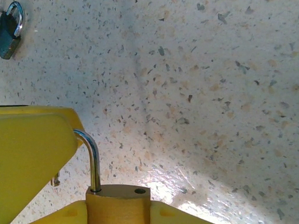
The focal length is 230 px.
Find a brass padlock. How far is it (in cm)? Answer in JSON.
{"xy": [116, 223], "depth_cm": 8.2}
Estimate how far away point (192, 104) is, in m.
0.113
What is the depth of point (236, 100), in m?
0.100
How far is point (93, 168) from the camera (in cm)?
8.8
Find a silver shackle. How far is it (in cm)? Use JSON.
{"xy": [93, 163], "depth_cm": 8.7}
